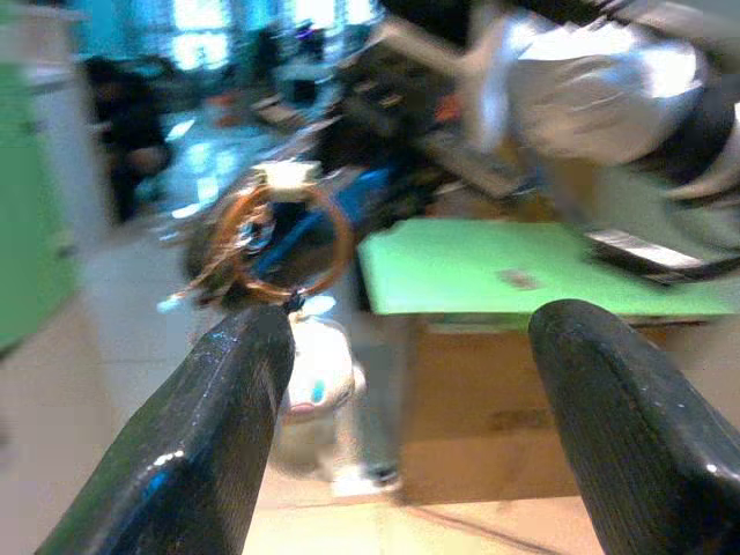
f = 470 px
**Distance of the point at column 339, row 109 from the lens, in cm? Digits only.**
15.2

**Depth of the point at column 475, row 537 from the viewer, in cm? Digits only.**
92.7

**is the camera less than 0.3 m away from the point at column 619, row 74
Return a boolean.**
true

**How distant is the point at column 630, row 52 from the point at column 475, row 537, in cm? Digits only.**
94.1

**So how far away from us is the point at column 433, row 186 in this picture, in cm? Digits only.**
16.0

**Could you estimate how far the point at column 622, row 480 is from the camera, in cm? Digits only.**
6.7

